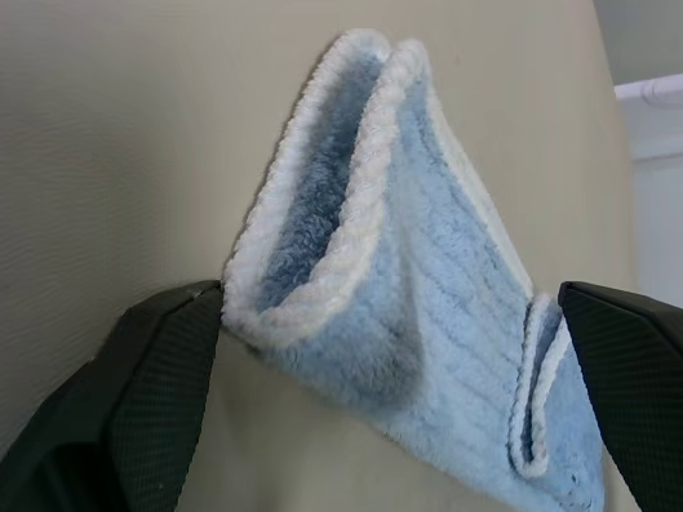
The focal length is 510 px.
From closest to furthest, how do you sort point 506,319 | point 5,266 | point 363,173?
point 5,266 → point 363,173 → point 506,319

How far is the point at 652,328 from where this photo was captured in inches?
2.87

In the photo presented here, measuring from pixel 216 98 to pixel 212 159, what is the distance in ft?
0.04

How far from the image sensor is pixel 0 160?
0.07 meters

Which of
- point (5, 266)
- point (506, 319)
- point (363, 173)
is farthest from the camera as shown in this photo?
point (506, 319)

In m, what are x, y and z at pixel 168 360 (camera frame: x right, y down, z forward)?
(-0.025, 0.015, 0.072)

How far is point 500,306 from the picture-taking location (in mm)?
198

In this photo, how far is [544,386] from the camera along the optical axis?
0.700ft

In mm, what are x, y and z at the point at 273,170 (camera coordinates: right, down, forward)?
(-14, -18, 106)

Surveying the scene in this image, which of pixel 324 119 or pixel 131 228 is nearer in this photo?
pixel 131 228

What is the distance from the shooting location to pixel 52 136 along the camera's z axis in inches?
2.94

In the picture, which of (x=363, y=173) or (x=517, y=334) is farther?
(x=517, y=334)

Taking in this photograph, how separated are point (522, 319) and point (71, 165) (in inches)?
7.45

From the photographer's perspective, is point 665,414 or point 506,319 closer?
point 665,414

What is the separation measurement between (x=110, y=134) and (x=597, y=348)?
0.297ft

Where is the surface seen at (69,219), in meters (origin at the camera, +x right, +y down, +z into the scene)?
(-0.041, -0.005, 0.076)

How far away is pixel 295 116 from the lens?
0.11 m

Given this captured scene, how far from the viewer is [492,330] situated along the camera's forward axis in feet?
0.62

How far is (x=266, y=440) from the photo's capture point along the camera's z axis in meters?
0.10

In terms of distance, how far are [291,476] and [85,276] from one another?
0.193 feet

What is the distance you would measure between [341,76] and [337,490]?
0.323 feet

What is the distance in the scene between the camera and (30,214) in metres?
0.07
